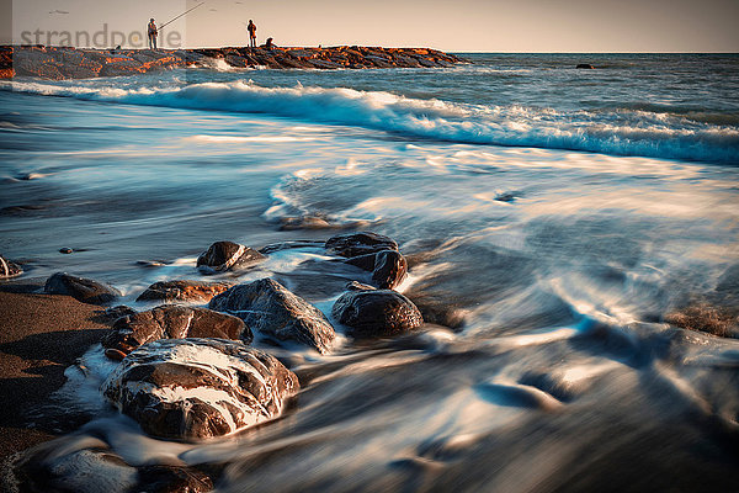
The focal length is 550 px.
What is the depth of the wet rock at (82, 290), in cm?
281.8
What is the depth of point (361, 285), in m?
3.023
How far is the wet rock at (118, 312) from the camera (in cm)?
262.7
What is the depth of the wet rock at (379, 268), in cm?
326.2
